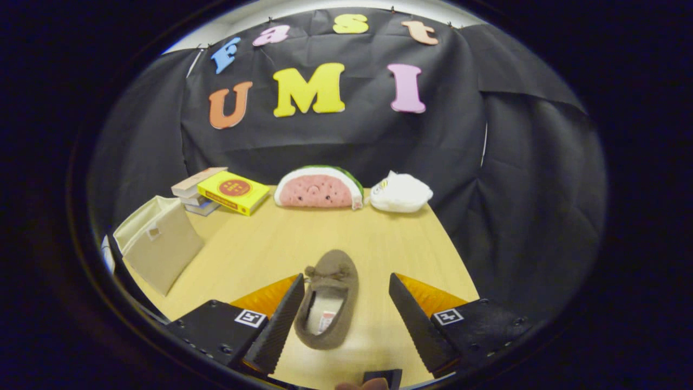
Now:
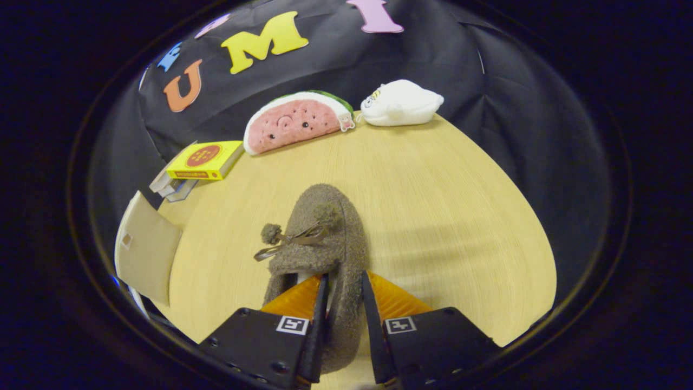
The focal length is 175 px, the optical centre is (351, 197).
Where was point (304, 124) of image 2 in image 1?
[327, 197]
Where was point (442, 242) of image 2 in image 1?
hidden
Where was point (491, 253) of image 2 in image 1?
hidden
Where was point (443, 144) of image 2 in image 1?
[421, 231]
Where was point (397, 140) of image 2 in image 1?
[390, 224]
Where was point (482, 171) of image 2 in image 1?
[442, 253]
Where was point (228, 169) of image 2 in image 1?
[255, 208]
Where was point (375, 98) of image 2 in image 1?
[382, 187]
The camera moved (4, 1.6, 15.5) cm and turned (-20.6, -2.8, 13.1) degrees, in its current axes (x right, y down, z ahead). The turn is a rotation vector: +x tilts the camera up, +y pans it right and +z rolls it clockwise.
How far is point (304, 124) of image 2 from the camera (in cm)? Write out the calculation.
In image 1: (327, 197)
Lens distortion: too large to triangulate
Depth by eye ≈ 37.7 cm
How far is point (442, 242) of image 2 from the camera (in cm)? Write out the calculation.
In image 1: hidden, so can't triangulate
Depth by eye ≈ 17.4 cm
